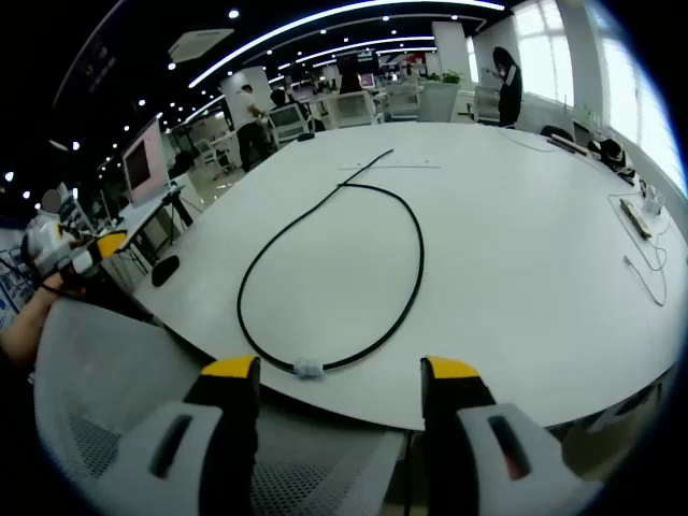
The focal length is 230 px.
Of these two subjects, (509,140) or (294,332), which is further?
(509,140)

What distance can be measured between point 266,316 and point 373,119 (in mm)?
2390

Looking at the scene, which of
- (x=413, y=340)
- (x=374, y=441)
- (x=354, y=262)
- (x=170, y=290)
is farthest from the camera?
(x=170, y=290)

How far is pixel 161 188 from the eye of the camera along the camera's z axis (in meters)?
0.504

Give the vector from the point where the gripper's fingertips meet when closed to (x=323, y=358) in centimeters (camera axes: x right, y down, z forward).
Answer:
(-2.7, 4.9, 11.5)

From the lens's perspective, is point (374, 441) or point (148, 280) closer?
point (374, 441)

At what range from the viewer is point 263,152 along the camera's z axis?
3.398 m

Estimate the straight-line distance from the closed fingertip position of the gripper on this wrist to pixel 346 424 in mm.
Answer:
116

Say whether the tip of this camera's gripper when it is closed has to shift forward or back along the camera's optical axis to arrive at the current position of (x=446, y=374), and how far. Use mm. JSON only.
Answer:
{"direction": "back", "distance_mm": 52}

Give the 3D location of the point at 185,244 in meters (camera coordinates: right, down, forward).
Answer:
(-0.444, -0.046, 0.526)

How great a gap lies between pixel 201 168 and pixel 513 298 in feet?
17.878

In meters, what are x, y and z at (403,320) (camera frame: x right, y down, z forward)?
(0.070, 0.070, 0.252)

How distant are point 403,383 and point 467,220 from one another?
11.30 inches

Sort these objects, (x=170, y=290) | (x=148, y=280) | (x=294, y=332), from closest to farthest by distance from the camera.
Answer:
(x=294, y=332), (x=170, y=290), (x=148, y=280)

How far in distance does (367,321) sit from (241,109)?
367.1 cm

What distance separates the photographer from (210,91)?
3.644 metres

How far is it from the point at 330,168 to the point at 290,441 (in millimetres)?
647

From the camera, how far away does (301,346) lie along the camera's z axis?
0.841 feet

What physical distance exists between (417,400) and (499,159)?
66.5cm

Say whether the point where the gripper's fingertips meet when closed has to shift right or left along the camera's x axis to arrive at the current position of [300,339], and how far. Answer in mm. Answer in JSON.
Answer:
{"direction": "left", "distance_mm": 57}

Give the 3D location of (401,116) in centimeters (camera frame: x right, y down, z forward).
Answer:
(71.0, -176.1, 230.5)

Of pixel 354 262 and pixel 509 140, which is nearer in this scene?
pixel 354 262

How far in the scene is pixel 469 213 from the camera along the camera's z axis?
0.361m

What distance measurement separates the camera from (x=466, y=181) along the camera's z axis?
440mm

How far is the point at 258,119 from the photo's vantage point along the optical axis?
2.953m

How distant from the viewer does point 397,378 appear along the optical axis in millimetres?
206

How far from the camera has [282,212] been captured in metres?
0.499
